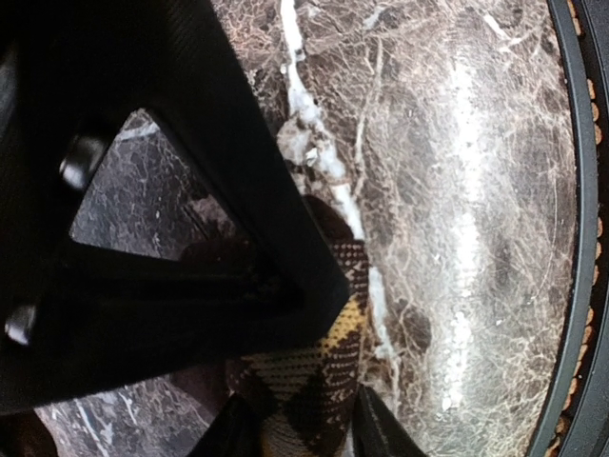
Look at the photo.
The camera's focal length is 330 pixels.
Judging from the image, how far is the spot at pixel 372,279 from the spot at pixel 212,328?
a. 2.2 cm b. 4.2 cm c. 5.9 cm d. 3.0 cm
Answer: c. 5.9 cm
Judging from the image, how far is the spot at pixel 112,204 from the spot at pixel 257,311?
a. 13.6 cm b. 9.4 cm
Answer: b. 9.4 cm
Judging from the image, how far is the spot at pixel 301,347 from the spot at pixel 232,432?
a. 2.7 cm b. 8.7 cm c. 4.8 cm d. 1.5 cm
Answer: a. 2.7 cm
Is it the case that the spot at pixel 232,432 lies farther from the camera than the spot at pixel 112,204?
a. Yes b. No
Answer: b. No
